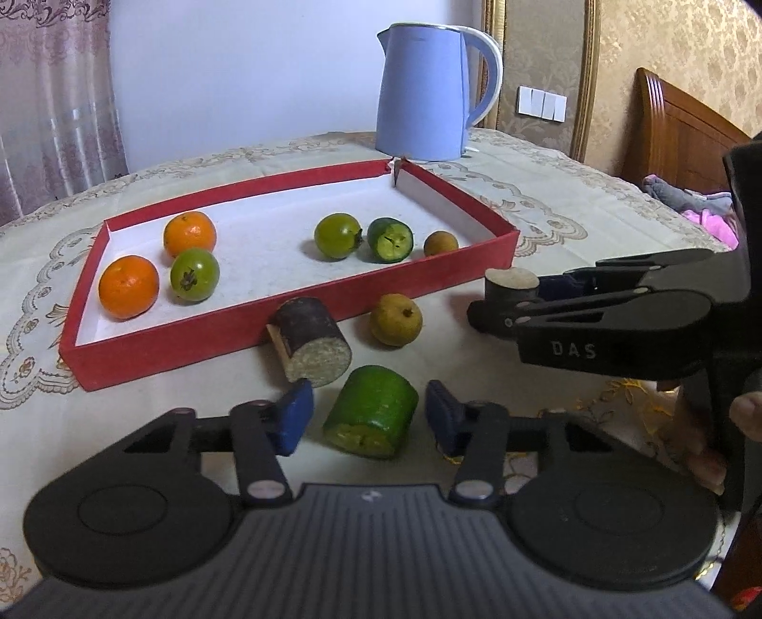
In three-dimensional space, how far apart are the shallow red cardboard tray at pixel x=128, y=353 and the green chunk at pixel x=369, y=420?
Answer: 129 mm
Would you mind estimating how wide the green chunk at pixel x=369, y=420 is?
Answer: 31 mm
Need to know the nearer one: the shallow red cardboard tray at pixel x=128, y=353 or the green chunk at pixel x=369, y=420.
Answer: the green chunk
